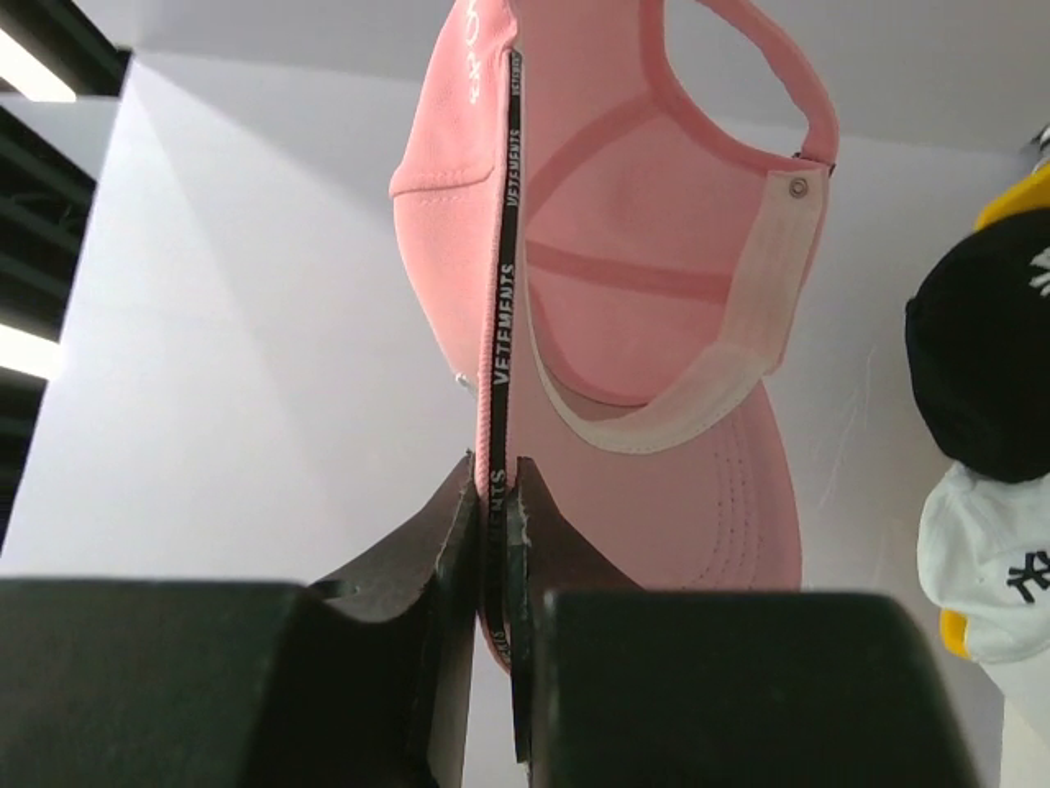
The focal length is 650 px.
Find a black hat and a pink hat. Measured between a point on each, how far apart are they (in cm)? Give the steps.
Black hat: at (978, 312), depth: about 46.1 cm
Pink hat: at (607, 253), depth: about 23.9 cm
Difference across the image: about 29.9 cm
Depth difference = 46.1 - 23.9 = 22.2 cm
Total distance = sqrt(difference across the image^2 + depth difference^2) = sqrt(29.9^2 + 22.2^2) = 37.2 cm
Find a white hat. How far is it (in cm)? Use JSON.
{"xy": [986, 529], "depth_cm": 46.7}
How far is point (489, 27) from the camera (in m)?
0.165
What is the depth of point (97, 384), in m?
0.673
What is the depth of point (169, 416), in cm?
66.3
